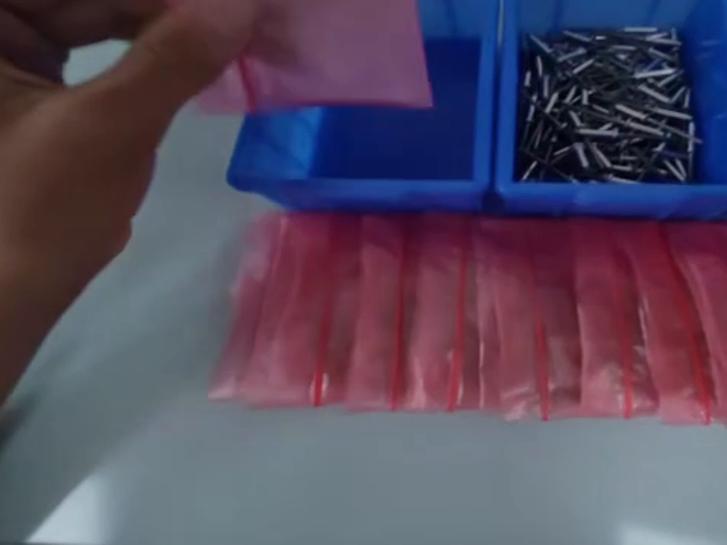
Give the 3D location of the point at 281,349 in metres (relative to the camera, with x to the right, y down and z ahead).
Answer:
(-0.029, 0.039, 0.204)

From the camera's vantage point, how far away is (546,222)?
194mm

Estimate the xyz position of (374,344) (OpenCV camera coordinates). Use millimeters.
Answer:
(6, 36, 194)

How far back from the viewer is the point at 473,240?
7.76 inches

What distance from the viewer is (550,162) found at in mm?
192

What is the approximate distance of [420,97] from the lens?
171 millimetres

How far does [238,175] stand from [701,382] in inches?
7.90

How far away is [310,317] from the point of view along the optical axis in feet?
0.671

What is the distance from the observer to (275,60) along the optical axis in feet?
0.515

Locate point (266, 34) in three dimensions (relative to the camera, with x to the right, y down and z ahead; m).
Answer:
(-0.030, -0.099, 0.153)

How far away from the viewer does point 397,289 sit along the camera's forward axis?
19.6 cm

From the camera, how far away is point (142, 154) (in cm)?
14.6

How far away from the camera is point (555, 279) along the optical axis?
182 millimetres
